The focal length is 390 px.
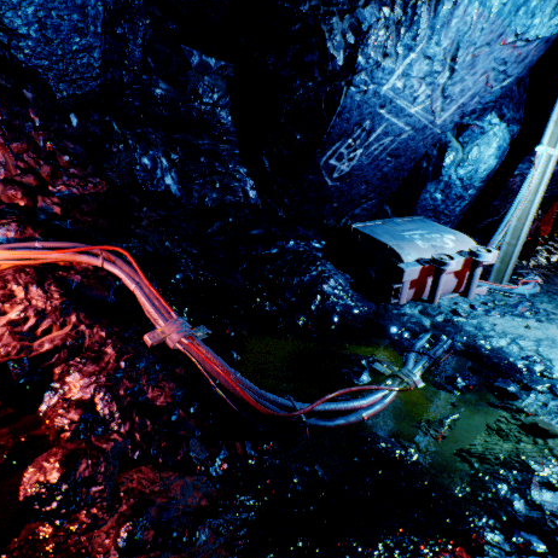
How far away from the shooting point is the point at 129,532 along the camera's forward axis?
180 centimetres

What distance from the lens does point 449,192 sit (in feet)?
19.1

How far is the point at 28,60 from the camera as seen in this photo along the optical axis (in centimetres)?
361

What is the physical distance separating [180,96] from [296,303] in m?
2.85

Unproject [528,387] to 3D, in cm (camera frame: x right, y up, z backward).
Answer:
(206, -87, -361)

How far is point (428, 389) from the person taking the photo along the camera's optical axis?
3.44 meters

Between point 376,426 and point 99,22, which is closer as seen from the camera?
point 376,426

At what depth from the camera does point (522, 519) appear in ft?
7.56

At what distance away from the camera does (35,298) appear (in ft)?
9.12

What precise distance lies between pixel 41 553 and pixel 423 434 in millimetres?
2323

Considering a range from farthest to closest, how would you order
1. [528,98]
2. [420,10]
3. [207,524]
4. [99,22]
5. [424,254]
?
1. [528,98]
2. [424,254]
3. [420,10]
4. [99,22]
5. [207,524]

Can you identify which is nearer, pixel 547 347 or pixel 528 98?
pixel 547 347

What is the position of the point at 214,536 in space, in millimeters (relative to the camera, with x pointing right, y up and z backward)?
(-312, -1169, -1897)

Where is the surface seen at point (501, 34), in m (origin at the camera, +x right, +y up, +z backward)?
(2.51, 2.81, -4.40)

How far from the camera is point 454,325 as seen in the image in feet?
14.9

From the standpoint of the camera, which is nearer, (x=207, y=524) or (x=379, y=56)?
(x=207, y=524)

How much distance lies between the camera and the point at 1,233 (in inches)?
125

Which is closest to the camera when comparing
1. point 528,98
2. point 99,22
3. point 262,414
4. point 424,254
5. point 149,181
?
point 262,414

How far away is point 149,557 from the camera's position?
68.6 inches

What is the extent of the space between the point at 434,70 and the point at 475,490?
4236mm

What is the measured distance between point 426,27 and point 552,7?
4.75ft

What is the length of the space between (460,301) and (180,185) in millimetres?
3859

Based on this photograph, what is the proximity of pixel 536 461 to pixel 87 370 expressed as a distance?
296 cm
